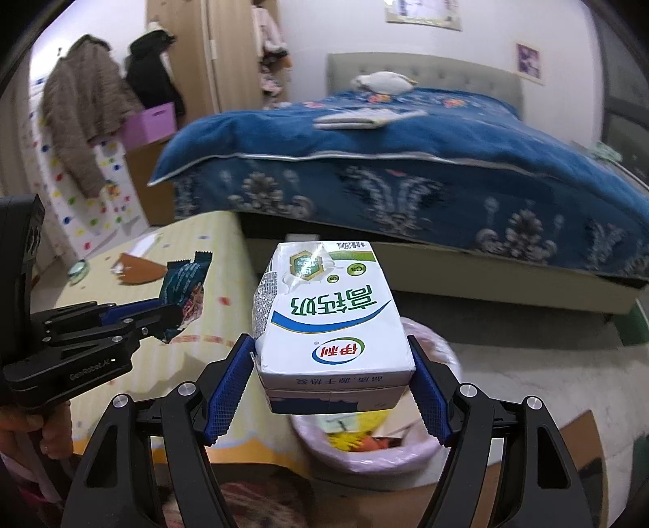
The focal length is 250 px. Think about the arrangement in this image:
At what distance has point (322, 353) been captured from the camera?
99mm

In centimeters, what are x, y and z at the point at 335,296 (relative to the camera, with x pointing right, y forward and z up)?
(0.4, 12.9, -1.1)

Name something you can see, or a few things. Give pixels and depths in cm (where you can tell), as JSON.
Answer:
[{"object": "wrapper", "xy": [185, 293], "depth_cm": 16.9}, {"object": "white milk carton", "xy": [328, 325], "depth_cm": 11.2}, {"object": "cardboard sheet", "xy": [585, 441]}]

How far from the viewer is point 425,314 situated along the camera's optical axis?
771 mm

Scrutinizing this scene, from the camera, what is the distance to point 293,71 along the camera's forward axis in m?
1.898

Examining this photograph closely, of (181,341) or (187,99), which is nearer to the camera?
(181,341)

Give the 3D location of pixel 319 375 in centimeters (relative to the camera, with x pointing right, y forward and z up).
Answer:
(-0.3, 9.1, -3.8)

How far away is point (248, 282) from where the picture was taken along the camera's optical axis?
1.492 feet

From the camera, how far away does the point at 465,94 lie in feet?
4.736

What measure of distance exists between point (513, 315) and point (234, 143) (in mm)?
1003

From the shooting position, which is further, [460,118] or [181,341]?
[460,118]

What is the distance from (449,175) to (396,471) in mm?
497

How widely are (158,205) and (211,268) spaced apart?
4.732 feet

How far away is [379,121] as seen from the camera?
386 mm

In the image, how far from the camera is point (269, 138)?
1.468ft

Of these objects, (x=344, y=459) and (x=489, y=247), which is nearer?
(x=344, y=459)

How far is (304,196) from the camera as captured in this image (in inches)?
20.59

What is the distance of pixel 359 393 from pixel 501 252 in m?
0.543
